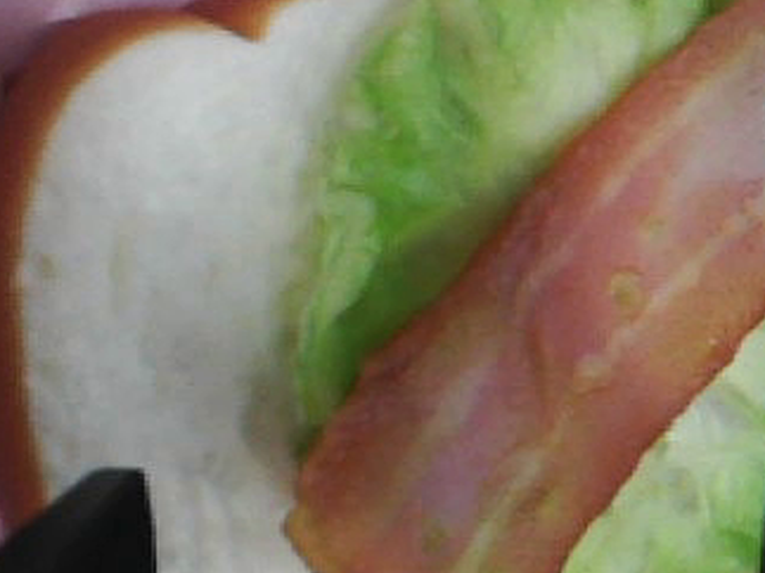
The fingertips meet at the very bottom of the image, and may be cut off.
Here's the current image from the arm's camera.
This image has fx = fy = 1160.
[request] Does the end effector need a leftward or rightward shift to align with the bacon strip located at (x=614, y=325)?
[reply] Right, no doubt.
[request] How deep is the bacon strip located at (x=614, y=325) relative to the fingertips, in the gripper's pointing direction?
[reply] Close to 1.9 in.
